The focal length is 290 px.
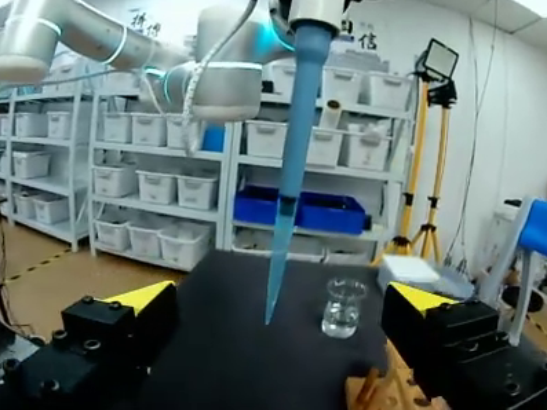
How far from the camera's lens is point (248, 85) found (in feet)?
1.246

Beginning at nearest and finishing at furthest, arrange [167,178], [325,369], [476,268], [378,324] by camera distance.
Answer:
[325,369] → [378,324] → [167,178] → [476,268]

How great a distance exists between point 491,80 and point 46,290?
13.410 feet

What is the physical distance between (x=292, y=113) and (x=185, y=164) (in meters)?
2.414

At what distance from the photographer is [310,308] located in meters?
0.517

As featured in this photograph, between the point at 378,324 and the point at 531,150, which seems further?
the point at 531,150

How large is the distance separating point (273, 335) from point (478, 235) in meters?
2.714

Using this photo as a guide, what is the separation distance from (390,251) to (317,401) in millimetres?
1617

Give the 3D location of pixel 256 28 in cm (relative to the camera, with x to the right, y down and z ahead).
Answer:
(-2.5, -24.7, 35.3)

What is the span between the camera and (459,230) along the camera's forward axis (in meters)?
2.289

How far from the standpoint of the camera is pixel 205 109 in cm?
38.3

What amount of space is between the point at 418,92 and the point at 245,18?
171.7cm

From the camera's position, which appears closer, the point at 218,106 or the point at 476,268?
the point at 218,106

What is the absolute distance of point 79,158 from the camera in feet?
7.948

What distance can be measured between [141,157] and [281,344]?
2452mm

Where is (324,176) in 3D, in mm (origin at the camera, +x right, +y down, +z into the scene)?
(421, -232, 2371)

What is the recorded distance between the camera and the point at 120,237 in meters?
2.037

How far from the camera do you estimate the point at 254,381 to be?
1.057ft

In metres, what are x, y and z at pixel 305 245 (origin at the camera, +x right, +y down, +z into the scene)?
(0.234, 0.303, 2.145)

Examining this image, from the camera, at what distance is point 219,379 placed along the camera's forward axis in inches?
12.54

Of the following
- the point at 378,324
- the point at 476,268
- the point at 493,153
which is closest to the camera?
the point at 378,324

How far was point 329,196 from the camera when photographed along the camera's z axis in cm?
232.1
